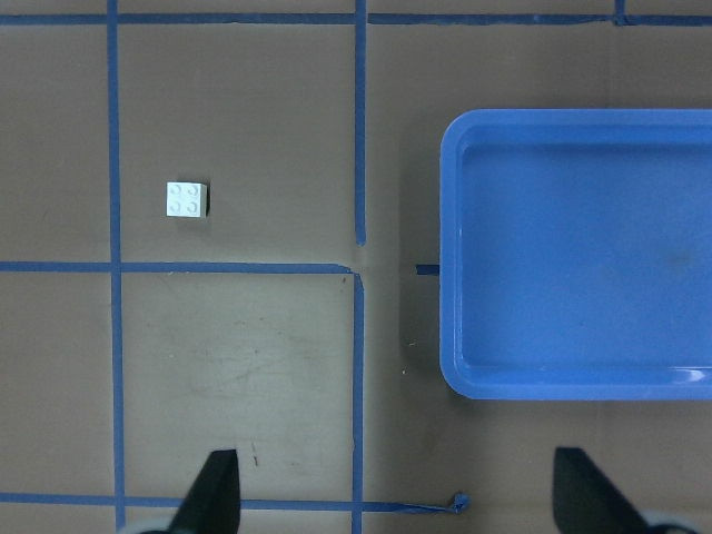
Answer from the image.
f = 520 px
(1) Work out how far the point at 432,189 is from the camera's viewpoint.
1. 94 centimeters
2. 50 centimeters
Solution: 2
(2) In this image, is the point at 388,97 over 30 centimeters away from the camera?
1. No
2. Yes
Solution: 2
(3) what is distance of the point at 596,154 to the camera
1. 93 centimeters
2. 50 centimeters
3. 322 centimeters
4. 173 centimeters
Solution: 2
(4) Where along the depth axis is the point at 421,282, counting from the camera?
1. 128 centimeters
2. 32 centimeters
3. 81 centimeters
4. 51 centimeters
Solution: 4
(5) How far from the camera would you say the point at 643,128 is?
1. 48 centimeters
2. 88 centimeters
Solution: 1
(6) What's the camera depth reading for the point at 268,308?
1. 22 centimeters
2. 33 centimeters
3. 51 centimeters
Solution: 3
